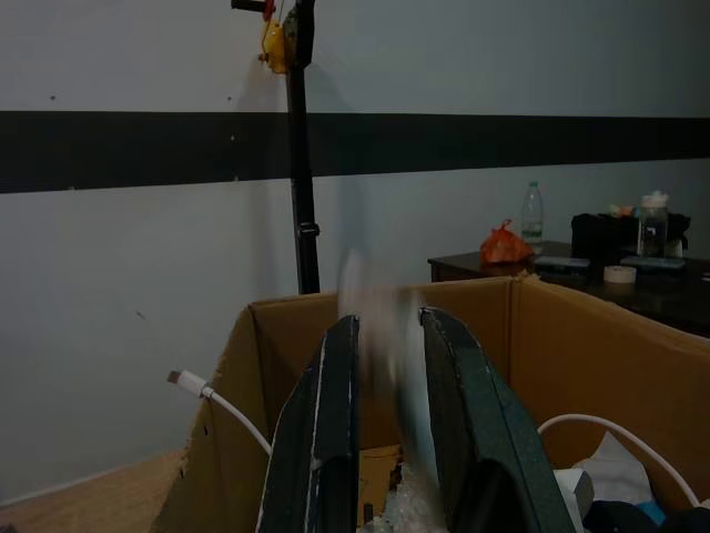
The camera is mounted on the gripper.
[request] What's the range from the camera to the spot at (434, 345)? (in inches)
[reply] About 4 in
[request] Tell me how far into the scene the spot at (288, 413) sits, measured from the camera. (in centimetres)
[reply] About 8 cm
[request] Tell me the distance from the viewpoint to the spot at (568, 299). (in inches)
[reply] About 13 in
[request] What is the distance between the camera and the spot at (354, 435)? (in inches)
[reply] About 3 in
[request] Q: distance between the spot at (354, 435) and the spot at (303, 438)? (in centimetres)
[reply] About 1 cm
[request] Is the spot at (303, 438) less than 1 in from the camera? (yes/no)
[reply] No
